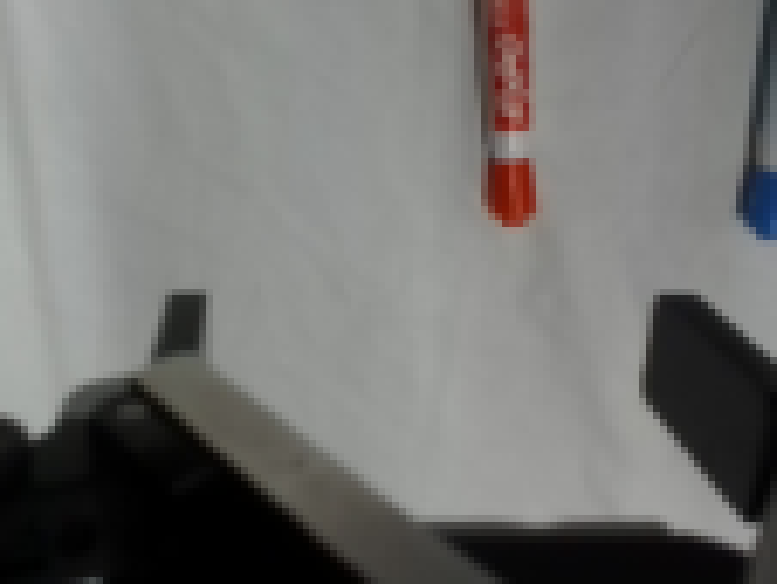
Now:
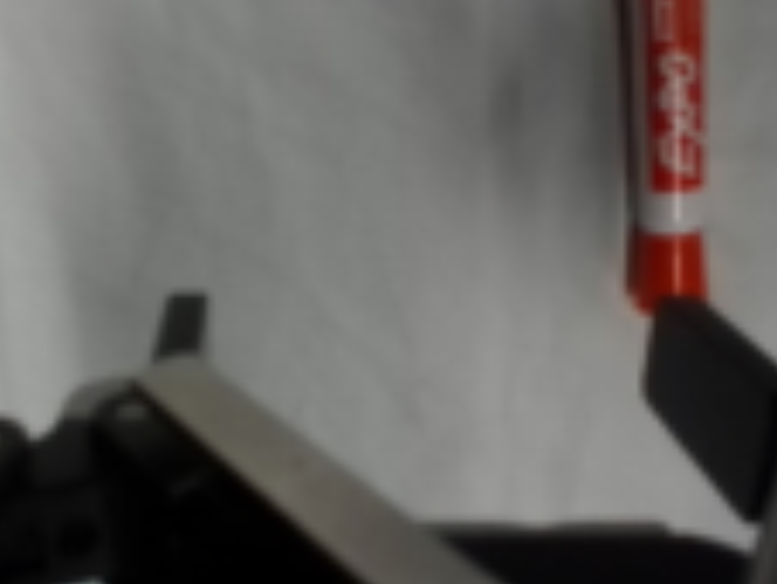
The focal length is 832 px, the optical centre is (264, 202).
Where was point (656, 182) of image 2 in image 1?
[498, 124]
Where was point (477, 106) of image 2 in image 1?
[379, 72]
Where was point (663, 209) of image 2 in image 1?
[503, 143]
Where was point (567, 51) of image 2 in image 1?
[439, 34]
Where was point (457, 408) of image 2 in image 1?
[368, 288]
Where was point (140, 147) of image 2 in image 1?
[144, 100]
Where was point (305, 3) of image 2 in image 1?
out of view
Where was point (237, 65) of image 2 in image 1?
[212, 42]
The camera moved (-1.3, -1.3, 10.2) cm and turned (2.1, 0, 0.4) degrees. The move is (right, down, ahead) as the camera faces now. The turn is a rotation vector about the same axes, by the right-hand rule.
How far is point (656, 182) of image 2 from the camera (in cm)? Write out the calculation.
Same point in image 1: (498, 124)
Lens distortion: small
Without the rotation = (498, 124) rotated by (-2.1, 0, -0.4) degrees = (497, 153)
Shift in x = 497 - 656 = -159 px
Pixels from centre = 497 - 264 = 233 px
Depth = (focal length * move right - pixels from centre * move ahead) / shift = (832 * (-1.3) - 233 * 10.2) / (-159) = (-1081.6 - 2376.6) / (-159) = -3458.2 / (-159) = 21.7 cm
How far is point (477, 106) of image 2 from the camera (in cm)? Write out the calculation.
Same point in image 1: (379, 72)
Lens distortion: small
Without the rotation = (379, 72) rotated by (-2.1, 0, -0.4) degrees = (378, 102)
Shift in x = 378 - 477 = -99 px
Pixels from centre = 378 - 264 = 114 px
Depth = (focal length * move right - pixels from centre * move ahead) / shift = (832 * (-1.3) - 114 * 10.2) / (-99) = (-1081.6 - 1162.8) / (-99) = -2244.4 / (-99) = 22.7 cm
